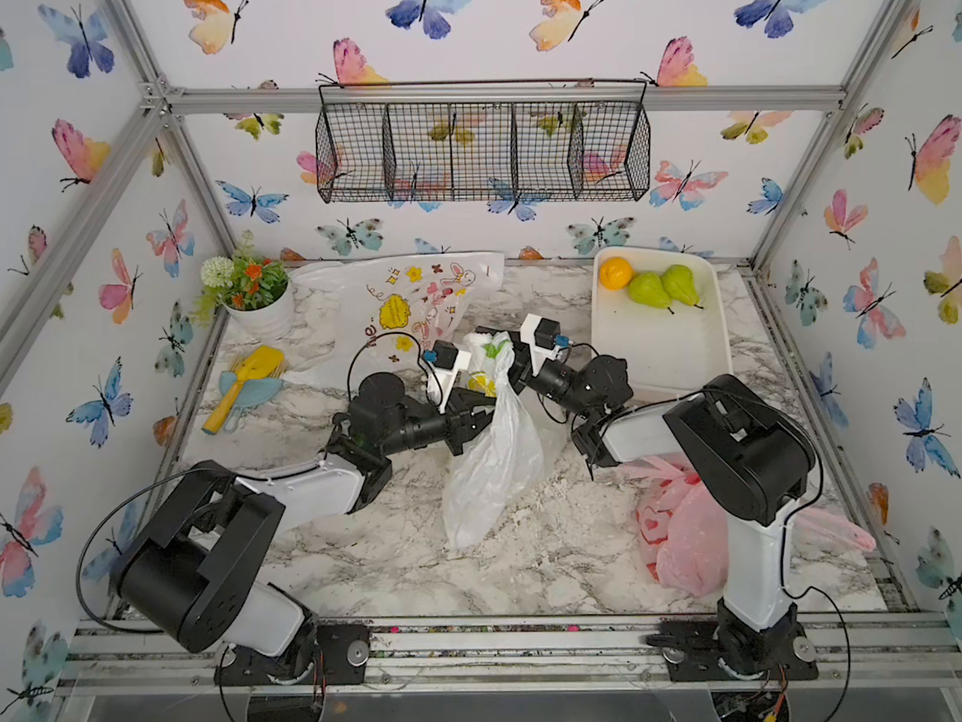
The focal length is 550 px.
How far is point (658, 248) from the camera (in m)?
1.240
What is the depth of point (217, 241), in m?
1.175
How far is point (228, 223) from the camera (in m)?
1.174
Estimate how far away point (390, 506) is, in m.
0.892
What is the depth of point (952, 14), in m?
0.760
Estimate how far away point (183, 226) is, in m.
1.073
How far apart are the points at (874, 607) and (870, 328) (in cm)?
42.9
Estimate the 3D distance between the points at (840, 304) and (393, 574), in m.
0.900
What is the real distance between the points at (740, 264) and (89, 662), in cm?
137.6
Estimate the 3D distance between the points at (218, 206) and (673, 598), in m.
1.094
